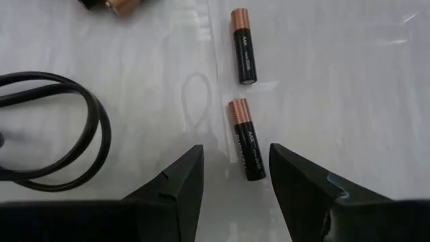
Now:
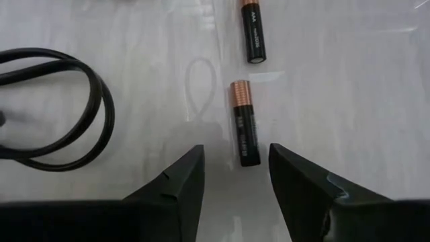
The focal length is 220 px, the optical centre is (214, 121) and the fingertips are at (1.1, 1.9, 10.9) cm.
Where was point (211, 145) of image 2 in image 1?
[209, 156]
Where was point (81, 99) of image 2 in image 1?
[78, 119]
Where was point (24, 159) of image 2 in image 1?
[23, 181]
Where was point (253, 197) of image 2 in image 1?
[252, 207]
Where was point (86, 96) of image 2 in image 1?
[83, 118]
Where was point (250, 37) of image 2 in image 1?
[241, 61]
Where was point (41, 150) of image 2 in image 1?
[41, 171]
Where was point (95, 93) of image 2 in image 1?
[92, 114]
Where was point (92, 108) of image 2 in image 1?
[90, 130]
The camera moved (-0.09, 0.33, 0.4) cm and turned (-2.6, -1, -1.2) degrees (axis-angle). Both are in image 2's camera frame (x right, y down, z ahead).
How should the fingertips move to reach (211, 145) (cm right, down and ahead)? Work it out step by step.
Match in image 1: (209, 156)
Lens distortion: small
With the camera's turn undone = (209, 156) rotated by (2.6, 1, 1.2) degrees = (212, 146)
Disparity in x = 212 - 211 = 1 px, too small to triangulate
Depth by eye ≈ 11.6 cm
Right of the camera = (x - centre x) × depth / focal length = (211 - 214) × 11.6 / 220 = -0.2 cm
Down from the camera = (y - centre y) × depth / focal length = (145 - 121) × 11.6 / 220 = 1.3 cm
Offset = (right, down, depth) - fingertips = (-0.2, 1.3, 11.6) - (1.1, 1.9, 10.9) = (-1.3, -0.6, 0.7) cm
Between the fingers? maybe
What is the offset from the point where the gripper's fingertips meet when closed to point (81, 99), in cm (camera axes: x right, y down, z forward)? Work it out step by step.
Match in image 1: (78, 119)
Lens distortion: small
With the camera's turn undone = (78, 119) rotated by (2.6, 1, 1.2) degrees = (83, 106)
Disparity in y = 106 - 99 = 7 px, too small to triangulate
Depth by eye ≈ 11.0 cm
Right of the camera = (x - centre x) × depth / focal length = (81 - 214) × 11.0 / 220 = -6.7 cm
Down from the camera = (y - centre y) × depth / focal length = (99 - 121) × 11.0 / 220 = -1.1 cm
Offset = (right, down, depth) - fingertips = (-6.7, -1.1, 11.0) - (1.1, 1.9, 10.9) = (-7.8, -3.0, 0.1) cm
Between the fingers? no
